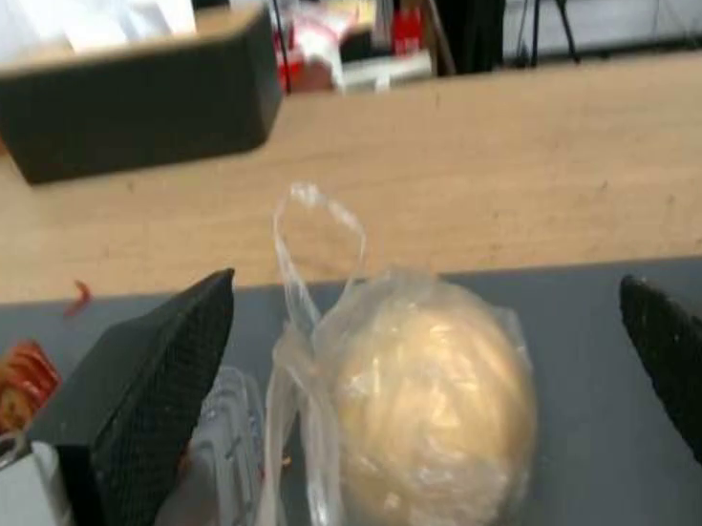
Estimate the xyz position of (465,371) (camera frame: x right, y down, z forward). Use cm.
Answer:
(3.4, 2.4, 13.2)

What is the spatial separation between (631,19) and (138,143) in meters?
2.569

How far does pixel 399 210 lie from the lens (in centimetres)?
28.5

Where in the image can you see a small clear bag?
[432,424]

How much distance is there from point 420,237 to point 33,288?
0.242m

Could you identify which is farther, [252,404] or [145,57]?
[145,57]

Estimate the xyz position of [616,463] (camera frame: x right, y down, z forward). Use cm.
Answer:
(9.8, 5.6, 16.3)

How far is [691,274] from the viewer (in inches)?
8.26

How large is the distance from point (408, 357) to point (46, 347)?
225 mm

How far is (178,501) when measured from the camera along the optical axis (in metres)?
0.189

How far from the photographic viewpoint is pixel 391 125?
354mm

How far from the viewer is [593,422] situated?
0.174m

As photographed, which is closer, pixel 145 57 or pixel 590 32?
pixel 145 57

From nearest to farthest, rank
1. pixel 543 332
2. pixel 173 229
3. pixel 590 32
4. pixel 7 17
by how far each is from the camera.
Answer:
1. pixel 543 332
2. pixel 173 229
3. pixel 7 17
4. pixel 590 32

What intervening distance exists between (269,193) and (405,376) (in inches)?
8.54

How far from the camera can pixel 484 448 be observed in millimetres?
126

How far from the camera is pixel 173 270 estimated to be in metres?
0.287

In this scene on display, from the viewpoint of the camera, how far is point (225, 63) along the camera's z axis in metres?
0.362
